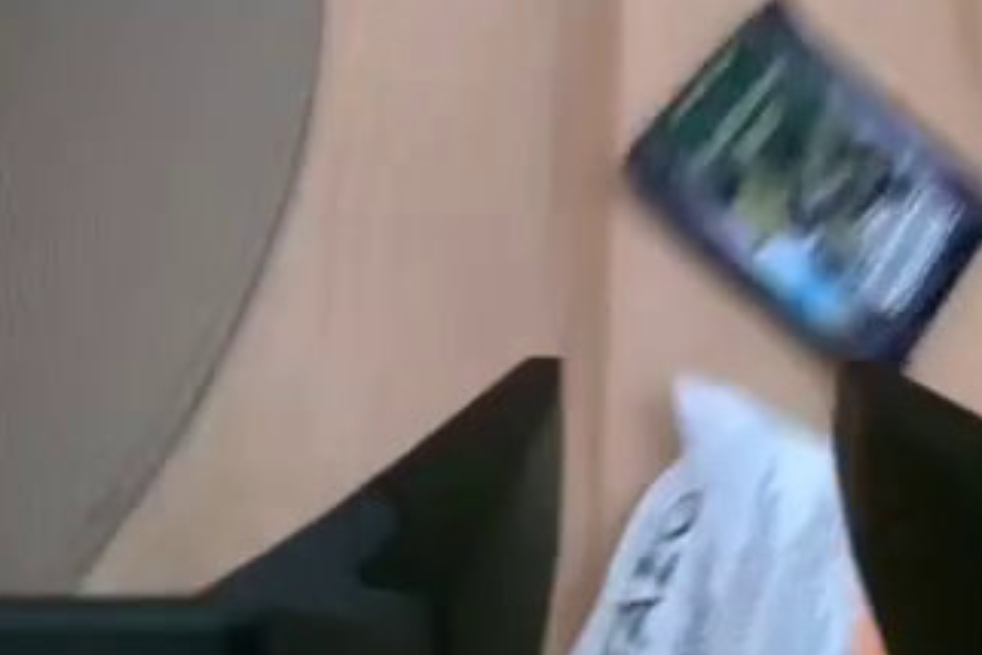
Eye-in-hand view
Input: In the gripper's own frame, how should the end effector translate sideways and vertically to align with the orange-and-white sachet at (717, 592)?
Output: Right by 0.008 m; down by 0.065 m.
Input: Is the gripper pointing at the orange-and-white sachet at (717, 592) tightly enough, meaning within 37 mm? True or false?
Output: false
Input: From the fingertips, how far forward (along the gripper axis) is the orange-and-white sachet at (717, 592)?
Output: About 0.048 m.
